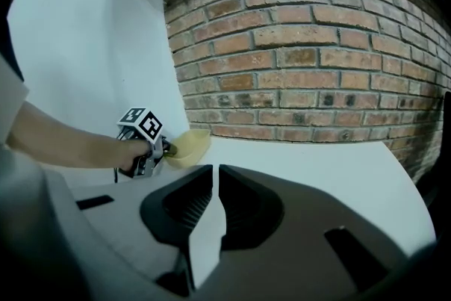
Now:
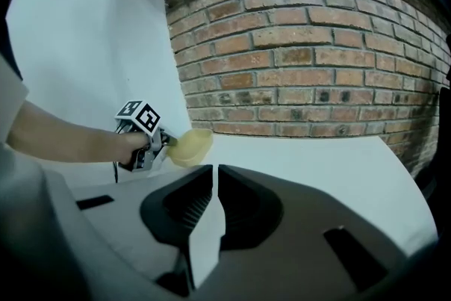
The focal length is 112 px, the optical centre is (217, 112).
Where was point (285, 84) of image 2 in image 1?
[287, 87]
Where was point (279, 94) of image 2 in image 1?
[281, 97]
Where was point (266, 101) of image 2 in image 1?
[267, 104]
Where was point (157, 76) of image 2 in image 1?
[154, 77]
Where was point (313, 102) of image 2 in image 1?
[317, 106]
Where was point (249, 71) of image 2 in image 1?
[249, 72]
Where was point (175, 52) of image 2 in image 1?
[173, 52]
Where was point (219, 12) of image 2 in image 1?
[218, 10]
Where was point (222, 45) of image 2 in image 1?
[221, 44]
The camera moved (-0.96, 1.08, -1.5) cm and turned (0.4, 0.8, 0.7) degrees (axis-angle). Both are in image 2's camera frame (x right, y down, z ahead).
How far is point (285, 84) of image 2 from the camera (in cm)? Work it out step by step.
Same point in image 1: (287, 87)
Lens distortion: too large to triangulate
Depth by eye ≈ 30.4 cm
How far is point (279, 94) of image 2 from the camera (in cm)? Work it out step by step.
Same point in image 1: (281, 97)
Lens distortion: too large to triangulate
Depth by eye ≈ 32.1 cm
